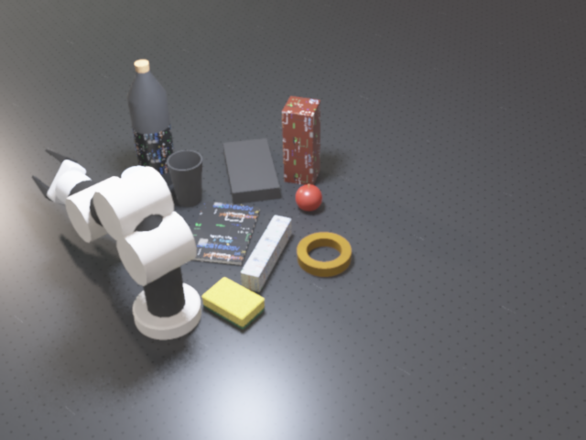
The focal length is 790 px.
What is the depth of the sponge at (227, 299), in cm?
163.9
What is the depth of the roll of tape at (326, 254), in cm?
166.9
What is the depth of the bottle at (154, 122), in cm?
176.2
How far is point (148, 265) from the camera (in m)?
1.400
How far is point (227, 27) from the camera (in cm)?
256.1
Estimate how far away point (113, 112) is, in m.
2.171
